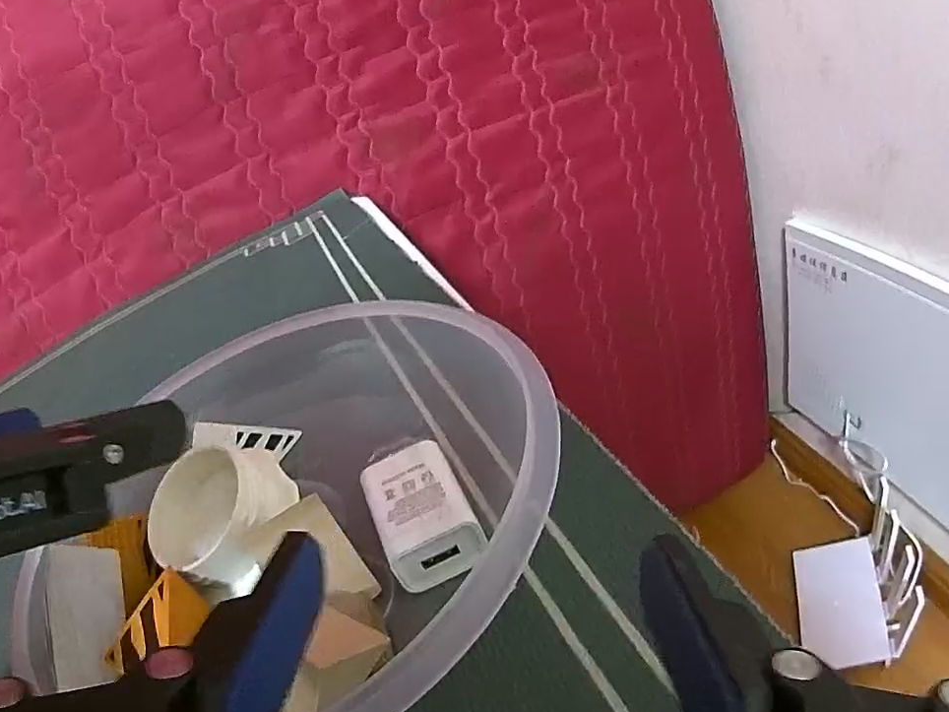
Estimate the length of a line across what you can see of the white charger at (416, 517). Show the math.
Physical size ≈ 2.9 cm
Endpoints: (380, 537), (463, 494)
Size in the image = √((463 - 380)² + (537 - 494)²) = 93 px
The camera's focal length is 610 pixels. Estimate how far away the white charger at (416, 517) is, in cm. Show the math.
Depth = focal length · physical size / size in the image = 610 · 2.9 / 93 = 19.0 cm
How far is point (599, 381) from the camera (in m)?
0.80
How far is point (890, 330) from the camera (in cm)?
63.0
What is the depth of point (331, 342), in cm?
28.5
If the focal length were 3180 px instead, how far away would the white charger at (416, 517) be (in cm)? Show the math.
Depth = focal length · physical size / size in the image = 3180 · 2.9 / 93 = 99.2 cm
